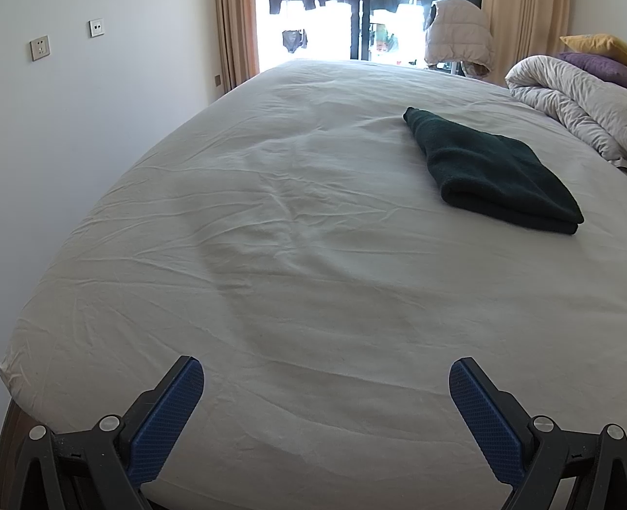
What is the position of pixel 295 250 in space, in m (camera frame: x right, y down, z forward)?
(-0.019, -0.005, 0.323)

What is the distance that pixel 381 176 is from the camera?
43.3 centimetres

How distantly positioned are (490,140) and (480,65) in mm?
1764

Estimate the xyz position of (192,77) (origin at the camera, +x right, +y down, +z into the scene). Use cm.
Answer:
(-73.8, -107.9, 149.6)

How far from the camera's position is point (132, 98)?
1.089m

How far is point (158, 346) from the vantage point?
0.796 feet

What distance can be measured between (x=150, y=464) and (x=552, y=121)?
4.746ft

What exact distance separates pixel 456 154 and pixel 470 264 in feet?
0.650

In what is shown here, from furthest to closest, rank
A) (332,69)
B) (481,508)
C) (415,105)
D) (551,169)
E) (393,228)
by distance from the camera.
(332,69)
(415,105)
(551,169)
(393,228)
(481,508)

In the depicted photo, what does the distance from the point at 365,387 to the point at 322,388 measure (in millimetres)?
34

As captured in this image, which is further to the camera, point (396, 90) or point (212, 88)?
point (212, 88)

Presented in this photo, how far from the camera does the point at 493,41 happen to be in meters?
1.410

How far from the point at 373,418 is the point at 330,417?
33 millimetres

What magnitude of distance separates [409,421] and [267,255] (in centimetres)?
21.3

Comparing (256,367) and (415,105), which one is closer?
(256,367)

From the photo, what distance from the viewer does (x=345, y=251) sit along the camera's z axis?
1.056 feet

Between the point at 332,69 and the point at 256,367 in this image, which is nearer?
the point at 256,367

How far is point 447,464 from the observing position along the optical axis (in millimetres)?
167

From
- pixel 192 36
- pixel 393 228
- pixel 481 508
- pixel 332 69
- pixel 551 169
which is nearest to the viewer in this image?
pixel 481 508

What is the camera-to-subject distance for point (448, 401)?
0.665ft

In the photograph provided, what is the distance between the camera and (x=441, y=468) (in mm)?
165

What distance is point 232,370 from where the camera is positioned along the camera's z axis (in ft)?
0.753

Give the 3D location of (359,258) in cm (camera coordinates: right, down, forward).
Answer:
(4.8, 0.3, 31.4)
